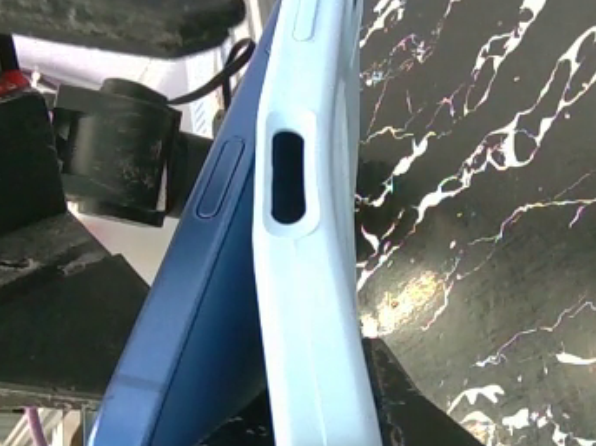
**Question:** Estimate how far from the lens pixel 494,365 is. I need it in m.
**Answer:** It's about 0.30m away.

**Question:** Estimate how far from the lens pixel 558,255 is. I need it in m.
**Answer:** It's about 0.28m away.

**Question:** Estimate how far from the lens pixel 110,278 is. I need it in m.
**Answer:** It's about 0.18m away.

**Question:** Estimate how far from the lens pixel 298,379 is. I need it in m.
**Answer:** It's about 0.08m away.

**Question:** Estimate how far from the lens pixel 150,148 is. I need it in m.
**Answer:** It's about 0.44m away.

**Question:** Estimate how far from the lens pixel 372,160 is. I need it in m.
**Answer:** It's about 0.41m away.

